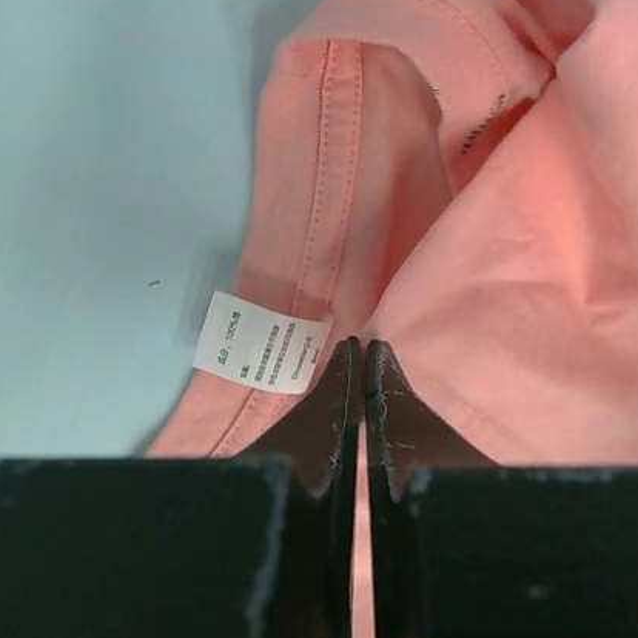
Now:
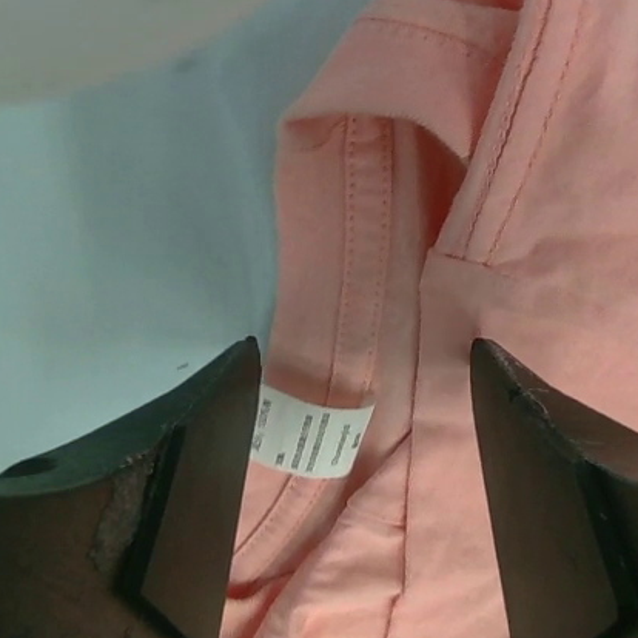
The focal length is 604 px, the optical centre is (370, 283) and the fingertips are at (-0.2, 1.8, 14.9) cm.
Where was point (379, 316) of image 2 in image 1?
[343, 233]
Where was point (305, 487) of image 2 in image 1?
[264, 406]
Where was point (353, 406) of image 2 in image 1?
[315, 317]
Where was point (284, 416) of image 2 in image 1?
[251, 328]
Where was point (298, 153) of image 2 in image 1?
[284, 80]
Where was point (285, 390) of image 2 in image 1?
[255, 300]
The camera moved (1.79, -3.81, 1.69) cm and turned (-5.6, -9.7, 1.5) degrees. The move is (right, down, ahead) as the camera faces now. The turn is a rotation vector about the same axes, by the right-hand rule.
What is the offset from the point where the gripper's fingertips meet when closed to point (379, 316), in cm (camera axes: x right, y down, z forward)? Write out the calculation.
Match in image 1: (343, 233)
Lens distortion: small
Without the rotation = (343, 233) rotated by (5.6, 9.7, -1.5) degrees = (444, 172)
Parallax in y = 172 - 316 = -144 px
Pixels from centre = 172 - 283 = -111 px
Depth = (focal length * move down - pixels from centre * move ahead) / parallax = (604 * (-3.81) - (-111) * 1.69) / (-144) = (-2301.24 - (-187.59)) / (-144) = -2113.65 / (-144) = 14.7 cm
Right of the camera = (x - centre x) * depth / focal length = (379 - 370) * 14.7 / 604 = 0.2 cm
Down from the camera = (y - centre y) * depth / focal length = (316 - 283) * 14.7 / 604 = 0.8 cm
From the fingertips = (right, down, depth) - fingertips = (0.2, 0.8, 14.7) - (-0.2, 1.8, 14.9) = (0.4, -1.0, -0.2) cm
Would closing now pinch that exact spot? maybe
